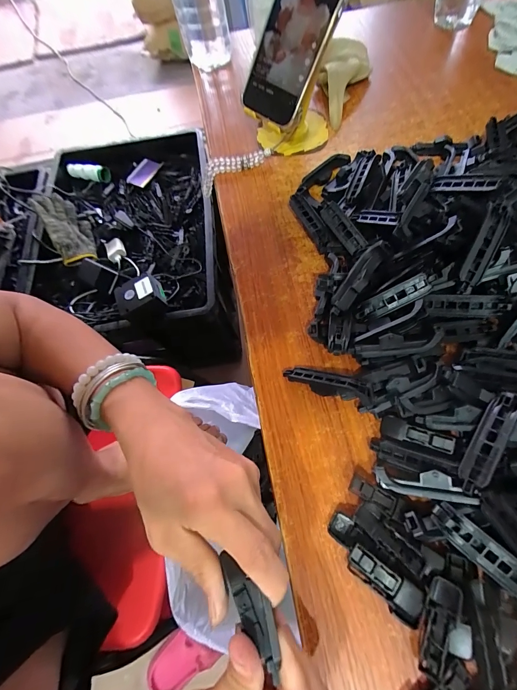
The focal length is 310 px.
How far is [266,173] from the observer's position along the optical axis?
1.226 feet

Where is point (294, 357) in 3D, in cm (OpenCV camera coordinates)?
(3.5, 1.1, 28.2)

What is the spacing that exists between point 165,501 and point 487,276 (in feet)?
0.920

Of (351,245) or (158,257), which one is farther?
(158,257)

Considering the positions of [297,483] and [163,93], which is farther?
[163,93]

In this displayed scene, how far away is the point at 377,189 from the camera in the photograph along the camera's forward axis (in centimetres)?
31.3

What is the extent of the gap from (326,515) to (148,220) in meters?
0.830

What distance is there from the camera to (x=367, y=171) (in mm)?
316

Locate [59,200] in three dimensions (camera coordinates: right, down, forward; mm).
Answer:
(-482, -359, 809)

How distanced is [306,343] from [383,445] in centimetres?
10.6

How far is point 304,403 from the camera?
0.265 m

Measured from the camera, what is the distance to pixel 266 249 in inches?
13.03

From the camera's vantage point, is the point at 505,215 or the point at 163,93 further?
the point at 163,93

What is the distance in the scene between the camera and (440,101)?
0.390 metres

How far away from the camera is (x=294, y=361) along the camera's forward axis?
28.1 centimetres

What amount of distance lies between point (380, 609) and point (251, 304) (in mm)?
250

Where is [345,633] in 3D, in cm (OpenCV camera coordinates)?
(5.8, 18.4, 20.7)

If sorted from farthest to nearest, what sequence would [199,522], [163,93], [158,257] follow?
[163,93]
[158,257]
[199,522]

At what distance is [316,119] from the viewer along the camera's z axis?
0.390 m

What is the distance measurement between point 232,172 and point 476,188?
26.5cm

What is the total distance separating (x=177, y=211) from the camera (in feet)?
2.661

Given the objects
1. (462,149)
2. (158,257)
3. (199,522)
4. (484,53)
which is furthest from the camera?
(158,257)

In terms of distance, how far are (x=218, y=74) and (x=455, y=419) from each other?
56.7 centimetres
